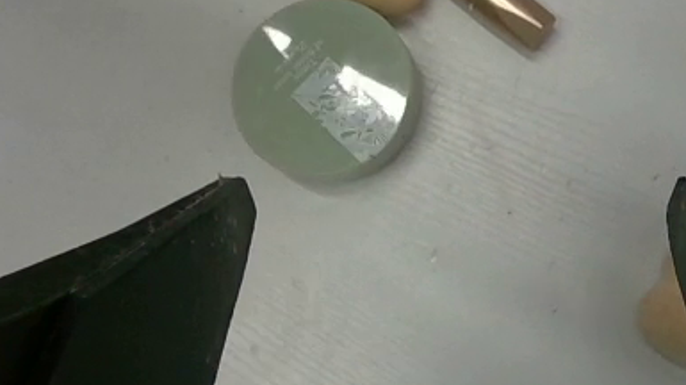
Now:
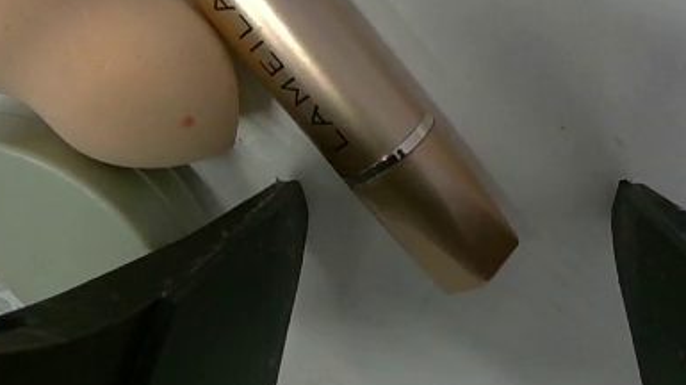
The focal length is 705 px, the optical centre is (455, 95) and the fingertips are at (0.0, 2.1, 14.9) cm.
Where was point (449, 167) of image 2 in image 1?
out of view
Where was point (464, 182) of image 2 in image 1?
[512, 0]
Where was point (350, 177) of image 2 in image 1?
out of view
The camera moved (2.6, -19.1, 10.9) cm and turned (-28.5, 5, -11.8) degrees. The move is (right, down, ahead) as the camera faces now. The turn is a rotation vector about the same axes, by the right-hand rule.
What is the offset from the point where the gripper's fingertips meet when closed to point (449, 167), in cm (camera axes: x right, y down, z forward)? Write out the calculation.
Same point in image 1: out of view, so can't triangulate
Estimated depth ≈ 13.4 cm
Right of the camera = (x - centre x) * depth / focal length = (449 - 455) * 13.4 / 705 = -0.1 cm
Down from the camera = (y - centre y) * depth / focal length = (167 - 95) * 13.4 / 705 = 1.4 cm
From the fingertips = (right, down, depth) - fingertips = (-0.1, 1.4, 13.4) - (0.0, 2.1, 14.9) = (-0.1, -0.7, -1.5) cm
Is that point where the fingertips would close? maybe
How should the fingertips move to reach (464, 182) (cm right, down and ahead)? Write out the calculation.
Same point in image 1: (512, 0)
Lens distortion: small
Corrected for the turn = (512, 0) rotated by (28.5, -5, 11.8) degrees = (519, -404)
Shift in y = -404 - 182 = -586 px
Pixels from centre = -404 - 95 = -499 px
Depth = (focal length * move down - pixels from centre * move ahead) / shift = (705 * (-19.1) - (-499) * 10.9) / (-586) = (-13465.5 - (-5439.1)) / (-586) = -8026.4 / (-586) = 13.7 cm
Right of the camera = (x - centre x) * depth / focal length = (464 - 455) * 13.7 / 705 = 0.2 cm
Down from the camera = (y - centre y) * depth / focal length = (182 - 95) * 13.7 / 705 = 1.7 cm
From the fingertips = (right, down, depth) - fingertips = (0.2, 1.7, 13.7) - (0.0, 2.1, 14.9) = (0.2, -0.4, -1.2) cm
Is that point where the fingertips would close? maybe
